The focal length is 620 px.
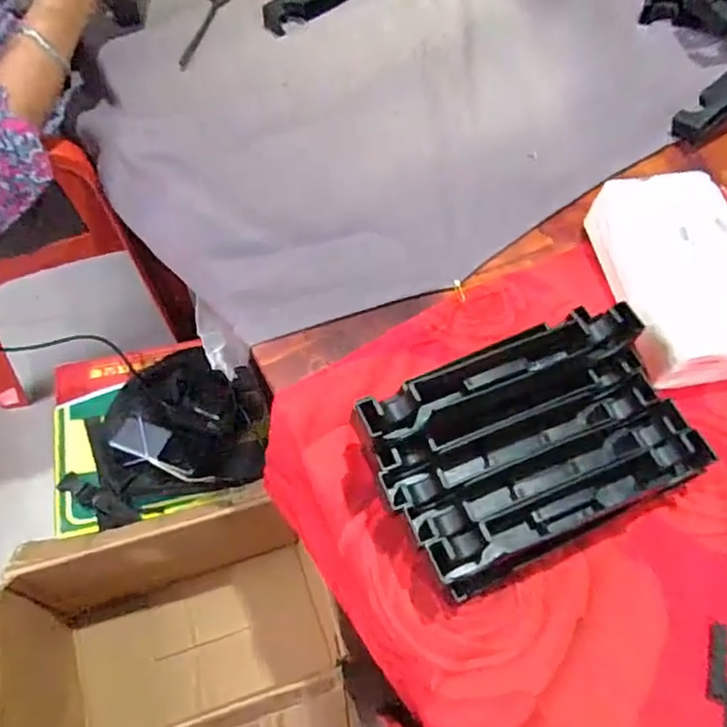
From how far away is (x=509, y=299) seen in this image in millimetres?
523

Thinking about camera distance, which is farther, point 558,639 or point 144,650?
point 144,650

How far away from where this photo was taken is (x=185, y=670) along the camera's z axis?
2.904 feet

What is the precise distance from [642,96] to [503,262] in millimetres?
283

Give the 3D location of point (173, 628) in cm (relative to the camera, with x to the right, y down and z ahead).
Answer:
(-27.7, 38.6, 89.9)

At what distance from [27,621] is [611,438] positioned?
2.569 feet

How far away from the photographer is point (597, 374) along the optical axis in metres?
0.432

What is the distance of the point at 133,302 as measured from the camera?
1176 millimetres

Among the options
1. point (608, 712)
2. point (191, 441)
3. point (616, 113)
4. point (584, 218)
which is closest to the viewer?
point (608, 712)

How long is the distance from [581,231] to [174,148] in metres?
0.390

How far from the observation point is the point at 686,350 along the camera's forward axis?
477 millimetres

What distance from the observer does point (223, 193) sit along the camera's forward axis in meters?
0.586

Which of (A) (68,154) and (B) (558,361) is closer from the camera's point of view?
(B) (558,361)

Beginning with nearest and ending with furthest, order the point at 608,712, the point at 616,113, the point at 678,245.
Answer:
the point at 608,712 < the point at 678,245 < the point at 616,113

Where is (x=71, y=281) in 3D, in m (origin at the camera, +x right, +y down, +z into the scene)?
(-0.529, -0.148, 1.101)

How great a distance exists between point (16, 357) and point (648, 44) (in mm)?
1060

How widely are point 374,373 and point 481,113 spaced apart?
0.323 m

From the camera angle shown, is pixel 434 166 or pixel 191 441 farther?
pixel 191 441

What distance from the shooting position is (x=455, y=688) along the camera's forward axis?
0.381 metres

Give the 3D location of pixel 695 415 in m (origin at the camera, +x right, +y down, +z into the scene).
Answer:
(0.255, 0.040, 0.488)

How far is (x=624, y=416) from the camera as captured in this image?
42.4 centimetres

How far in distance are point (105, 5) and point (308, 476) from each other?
605mm

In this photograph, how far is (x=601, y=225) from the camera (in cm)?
52.3
